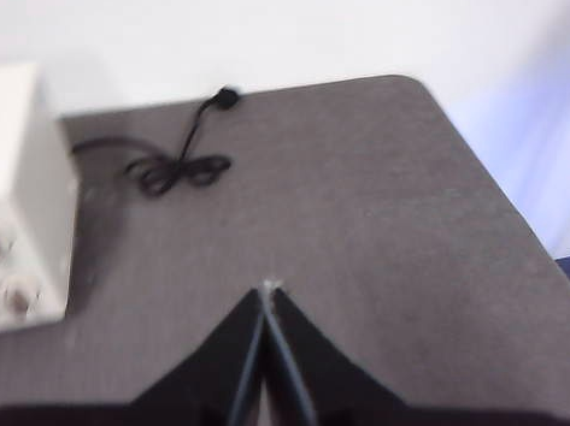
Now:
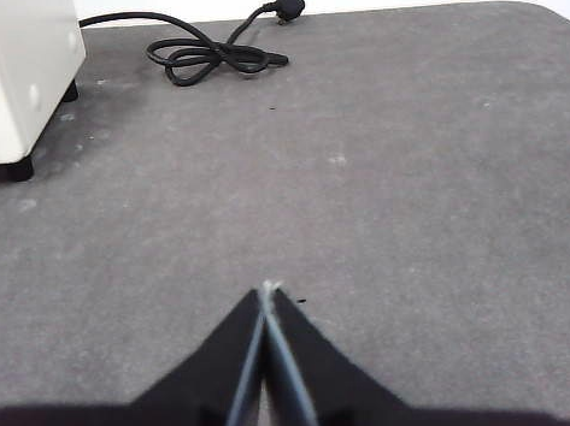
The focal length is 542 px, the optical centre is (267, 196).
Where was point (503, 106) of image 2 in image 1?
[382, 214]
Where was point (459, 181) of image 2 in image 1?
[349, 294]
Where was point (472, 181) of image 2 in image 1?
[357, 294]
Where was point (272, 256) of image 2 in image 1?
hidden
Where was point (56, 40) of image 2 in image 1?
[64, 201]
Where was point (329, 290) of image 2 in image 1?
hidden
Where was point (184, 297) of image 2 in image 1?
hidden
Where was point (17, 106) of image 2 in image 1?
[59, 282]
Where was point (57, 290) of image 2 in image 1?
hidden
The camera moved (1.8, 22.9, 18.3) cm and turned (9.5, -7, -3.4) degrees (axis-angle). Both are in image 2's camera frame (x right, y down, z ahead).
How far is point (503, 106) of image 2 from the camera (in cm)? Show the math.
Match in image 1: (382, 214)
Lens distortion: small
With the camera's turn undone = (382, 214) rotated by (-9.5, 7, 3.4) degrees = (453, 317)
Disparity in y = 317 - 106 = 211 px
Pixels from centre = 317 - 196 = 121 px
Depth = (focal length × move down - pixels from centre × move ahead) / disparity = (542 × 22.9 - 121 × 18.3) / 211 = (12411.8 - 2214.3) / 211 = 10197.5 / 211 = 48.3 cm
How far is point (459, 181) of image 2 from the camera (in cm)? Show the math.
Match in image 1: (349, 294)
Lens distortion: small
With the camera's turn undone = (349, 294) rotated by (-9.5, 7, 3.4) degrees = (415, 402)
Disparity in y = 402 - 181 = 221 px
Pixels from centre = 402 - 196 = 206 px
Depth = (focal length × move down - pixels from centre × move ahead) / disparity = (542 × 22.9 - 206 × 18.3) / 221 = (12411.8 - 3769.8) / 221 = 8642 / 221 = 39.1 cm
